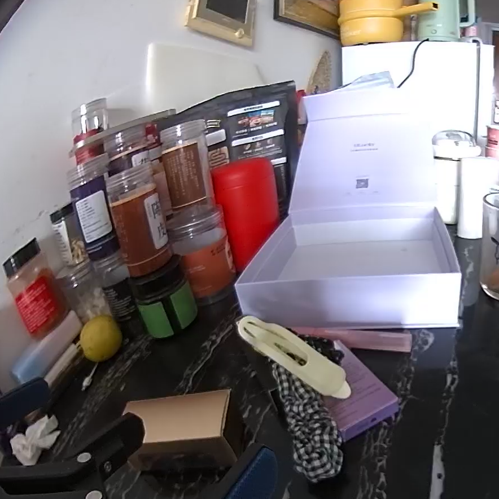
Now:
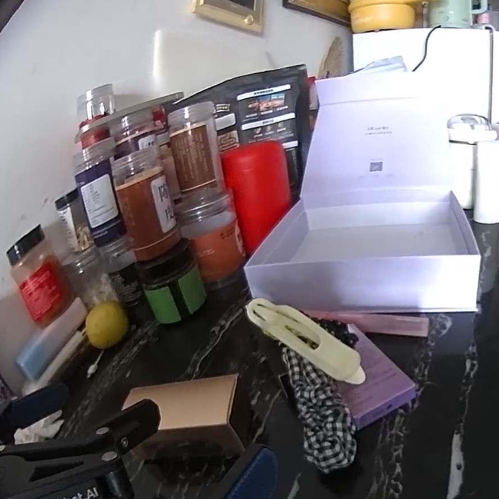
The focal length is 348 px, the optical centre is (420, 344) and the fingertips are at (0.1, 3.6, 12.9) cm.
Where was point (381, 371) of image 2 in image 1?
[366, 386]
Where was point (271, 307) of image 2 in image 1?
[260, 325]
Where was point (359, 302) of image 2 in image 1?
[345, 319]
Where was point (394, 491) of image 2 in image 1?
out of view
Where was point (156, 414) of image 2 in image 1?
[141, 430]
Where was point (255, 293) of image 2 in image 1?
[245, 310]
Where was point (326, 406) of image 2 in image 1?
[314, 420]
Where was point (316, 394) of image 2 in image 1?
[305, 408]
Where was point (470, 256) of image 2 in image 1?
[451, 274]
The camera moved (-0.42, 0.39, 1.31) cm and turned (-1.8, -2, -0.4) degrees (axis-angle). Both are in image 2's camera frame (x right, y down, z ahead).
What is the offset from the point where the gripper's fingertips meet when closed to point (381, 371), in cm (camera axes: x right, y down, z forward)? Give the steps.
In image 1: (366, 386)
Lens distortion: small
Without the rotation = (366, 386) rotated by (1.8, 2, 0.4) degrees = (378, 374)
Disparity in x = 378 - 381 = -3 px, too small to triangulate
Estimated depth ≈ 24.8 cm
Right of the camera = (x - centre x) × depth / focal length = (381 - 420) × 24.8 / 348 = -2.8 cm
Down from the camera = (y - centre y) × depth / focal length = (371 - 344) × 24.8 / 348 = 1.9 cm
Offset = (right, down, depth) - fingertips = (-2.8, 1.9, 24.8) - (0.1, 3.6, 12.9) = (-2.9, -1.7, 11.9) cm
Would the fingertips close on that exact spot? no
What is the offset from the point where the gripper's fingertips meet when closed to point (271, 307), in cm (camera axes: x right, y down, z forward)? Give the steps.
In image 1: (260, 325)
Lens distortion: too large to triangulate
Estimated depth ≈ 24.2 cm
Right of the camera ≈ -11.1 cm
Down from the camera ≈ -2.7 cm
Offset = (right, down, depth) - fingertips = (-11.1, -2.7, 24.2) - (0.1, 3.6, 12.9) = (-11.2, -6.3, 11.3) cm
Would the fingertips close on that exact spot? no
